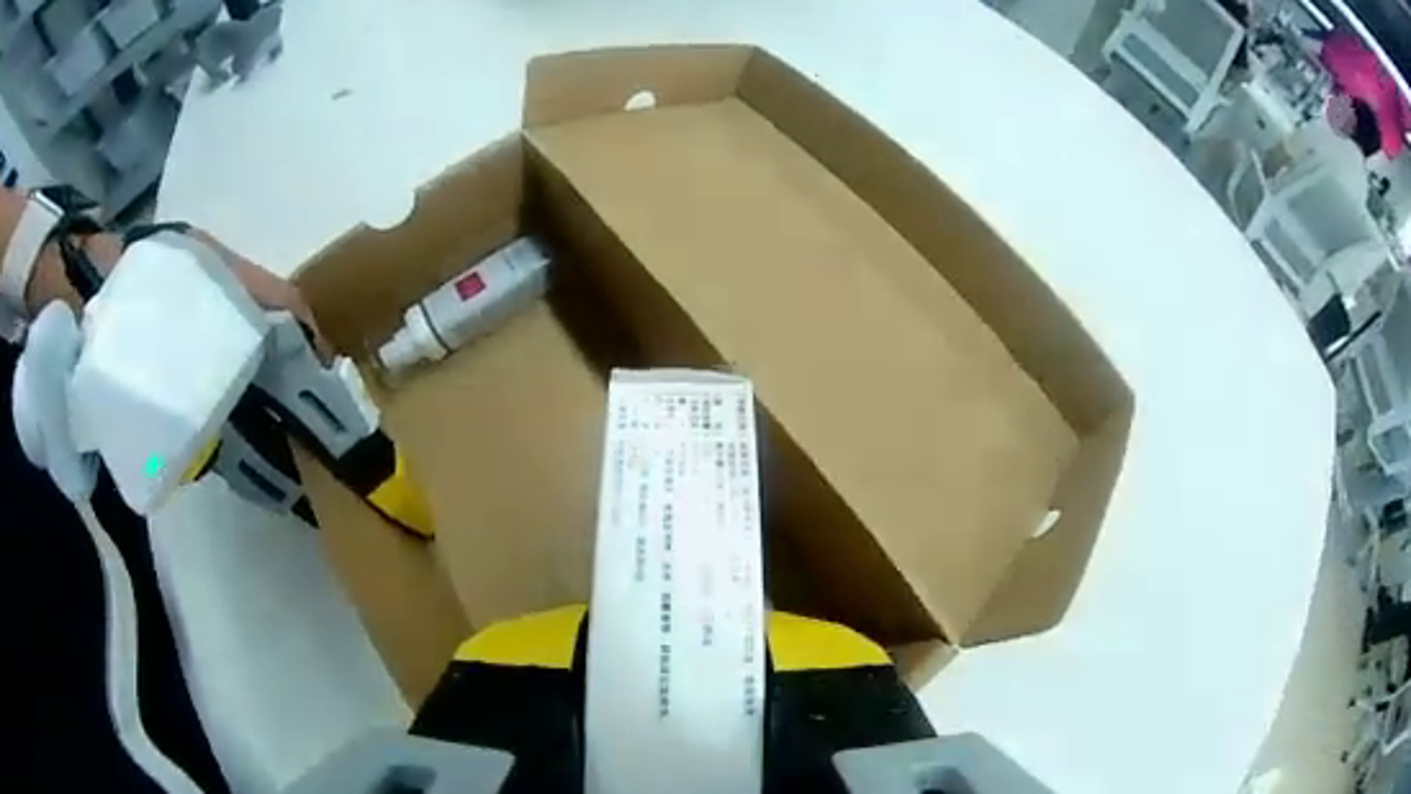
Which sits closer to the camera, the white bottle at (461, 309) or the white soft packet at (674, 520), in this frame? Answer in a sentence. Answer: Between the white bottle at (461, 309) and the white soft packet at (674, 520), the one more in the foreground is the white soft packet.
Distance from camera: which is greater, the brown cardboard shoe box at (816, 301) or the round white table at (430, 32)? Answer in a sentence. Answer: Comparing how far the brown cardboard shoe box at (816, 301) and the round white table at (430, 32) are from the camera, the farther is the round white table.
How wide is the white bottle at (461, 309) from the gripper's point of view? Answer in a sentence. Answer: To fit around the white bottle at (461, 309), the fingers should spread 0.035 m.
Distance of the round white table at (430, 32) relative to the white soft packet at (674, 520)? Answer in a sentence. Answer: In the real scene, the white soft packet at (674, 520) and the round white table at (430, 32) are separated by 0.661 m, point to point.
